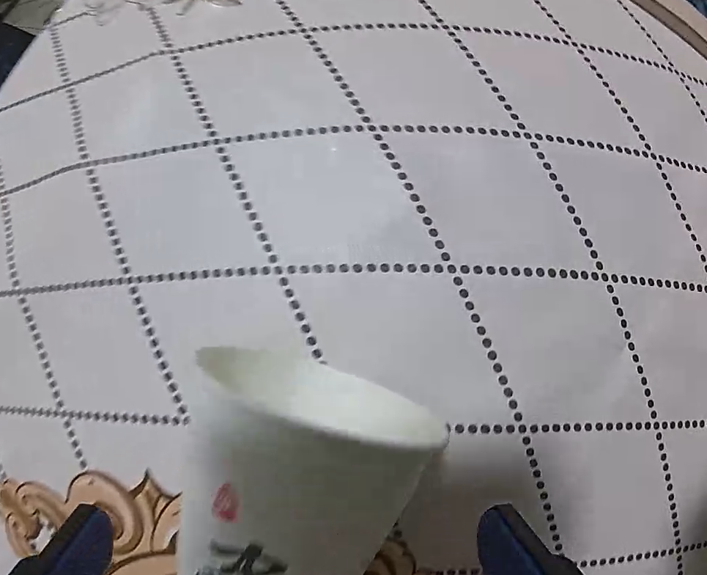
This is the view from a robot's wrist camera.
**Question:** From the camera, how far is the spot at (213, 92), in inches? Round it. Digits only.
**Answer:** 7

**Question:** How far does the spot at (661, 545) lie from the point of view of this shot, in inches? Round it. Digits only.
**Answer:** 5

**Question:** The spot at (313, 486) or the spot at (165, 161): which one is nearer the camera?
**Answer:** spot at (313, 486)

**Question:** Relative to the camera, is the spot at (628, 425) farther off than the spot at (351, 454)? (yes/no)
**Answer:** yes

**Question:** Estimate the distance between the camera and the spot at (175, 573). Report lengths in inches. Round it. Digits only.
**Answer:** 6

